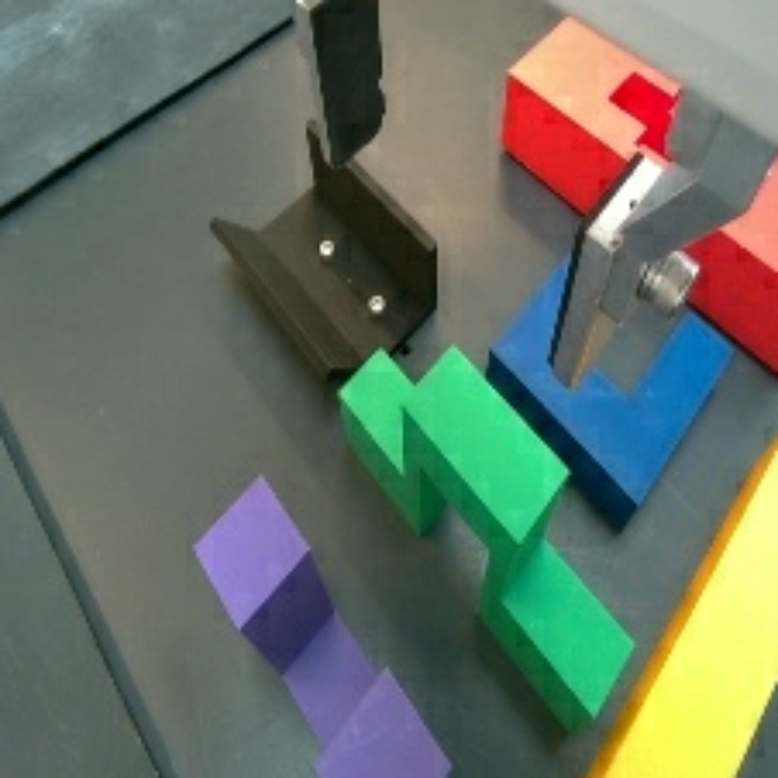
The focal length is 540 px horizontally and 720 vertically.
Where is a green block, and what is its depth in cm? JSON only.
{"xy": [562, 638], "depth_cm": 22.7}
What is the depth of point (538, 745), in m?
0.25
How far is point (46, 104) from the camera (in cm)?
40.1
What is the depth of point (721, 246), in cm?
31.8
